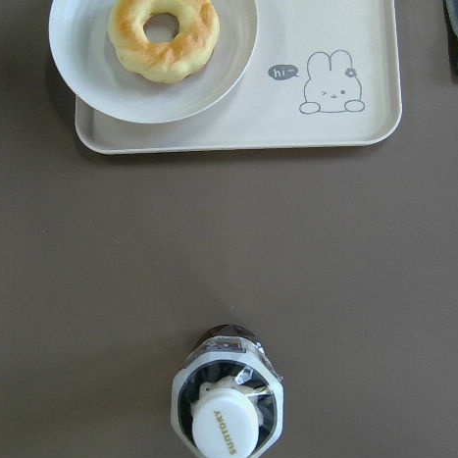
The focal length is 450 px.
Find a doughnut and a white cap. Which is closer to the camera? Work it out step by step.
Doughnut: pixel (166, 63), depth ≈ 42.1 cm
White cap: pixel (225, 429), depth ≈ 20.7 cm
Comparison: 20.7 < 42.1
Closer: white cap
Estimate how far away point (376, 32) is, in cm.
43.7
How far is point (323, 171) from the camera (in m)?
0.426
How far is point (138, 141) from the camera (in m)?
0.448
